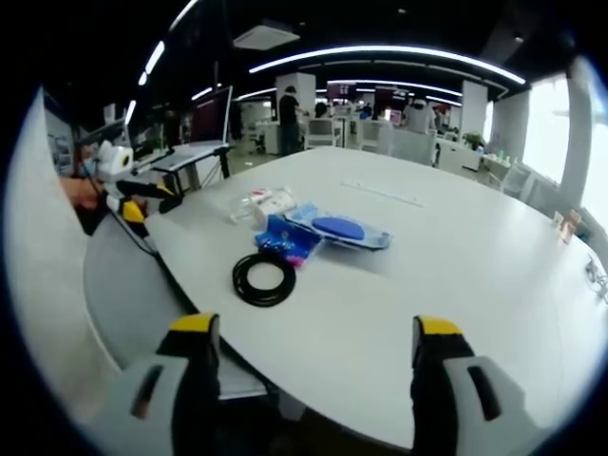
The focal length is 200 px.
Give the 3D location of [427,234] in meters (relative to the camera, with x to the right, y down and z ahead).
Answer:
(0.275, 0.008, 0.419)

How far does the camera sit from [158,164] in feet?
2.089

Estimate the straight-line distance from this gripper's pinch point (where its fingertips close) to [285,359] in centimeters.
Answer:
13.8

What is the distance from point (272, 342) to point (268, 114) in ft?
20.533

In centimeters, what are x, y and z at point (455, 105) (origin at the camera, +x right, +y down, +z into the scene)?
(399.0, -348.5, 364.7)

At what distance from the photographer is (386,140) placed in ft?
4.337

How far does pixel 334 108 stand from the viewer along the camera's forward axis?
3.277 m

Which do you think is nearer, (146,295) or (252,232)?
(146,295)

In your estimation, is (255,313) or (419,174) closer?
(255,313)

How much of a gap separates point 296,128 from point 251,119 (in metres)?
2.633

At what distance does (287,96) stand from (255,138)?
1795mm

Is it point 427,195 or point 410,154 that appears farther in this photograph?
point 410,154

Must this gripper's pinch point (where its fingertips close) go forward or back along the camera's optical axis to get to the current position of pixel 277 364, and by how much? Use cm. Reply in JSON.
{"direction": "forward", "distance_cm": 7.3}

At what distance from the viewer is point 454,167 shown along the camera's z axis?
2357mm

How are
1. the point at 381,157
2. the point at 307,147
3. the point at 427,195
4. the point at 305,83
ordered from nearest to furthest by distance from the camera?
the point at 427,195 → the point at 381,157 → the point at 307,147 → the point at 305,83

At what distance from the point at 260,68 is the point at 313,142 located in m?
3.673

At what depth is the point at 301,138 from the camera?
357.0cm

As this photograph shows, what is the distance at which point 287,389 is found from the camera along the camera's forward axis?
174 mm

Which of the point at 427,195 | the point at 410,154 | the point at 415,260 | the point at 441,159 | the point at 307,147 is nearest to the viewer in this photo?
the point at 415,260

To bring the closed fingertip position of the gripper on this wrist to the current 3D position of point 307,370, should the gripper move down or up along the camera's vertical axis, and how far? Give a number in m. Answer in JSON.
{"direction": "down", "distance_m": 0.111}

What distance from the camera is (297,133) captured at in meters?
3.480

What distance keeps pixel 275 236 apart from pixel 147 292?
301 millimetres

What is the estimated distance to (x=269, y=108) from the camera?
5.117 metres

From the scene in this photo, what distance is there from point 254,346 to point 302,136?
3875 mm

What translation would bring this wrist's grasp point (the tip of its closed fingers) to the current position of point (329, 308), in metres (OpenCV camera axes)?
(0.013, 0.057, 0.146)

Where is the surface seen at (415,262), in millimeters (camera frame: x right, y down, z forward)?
(198, 61, 345)

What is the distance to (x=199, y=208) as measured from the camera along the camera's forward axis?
1.810ft
